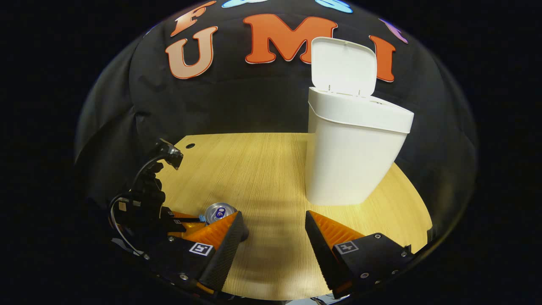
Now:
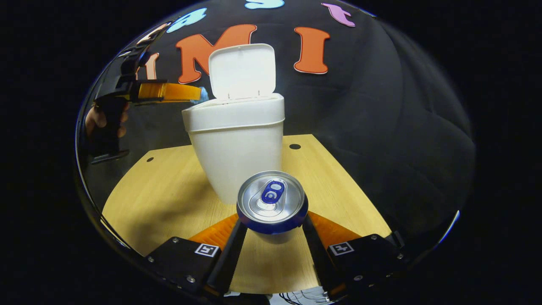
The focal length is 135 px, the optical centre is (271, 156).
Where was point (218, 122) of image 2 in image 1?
moved
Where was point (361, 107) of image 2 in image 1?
hidden
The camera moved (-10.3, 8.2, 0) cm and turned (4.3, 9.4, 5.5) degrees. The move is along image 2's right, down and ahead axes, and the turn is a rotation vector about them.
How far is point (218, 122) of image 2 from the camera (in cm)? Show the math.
In image 1: it moved, so can't triangulate
Depth ≈ 18.7 cm
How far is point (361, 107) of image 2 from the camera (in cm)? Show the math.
In image 1: hidden, so can't triangulate
Depth ≈ 58.9 cm
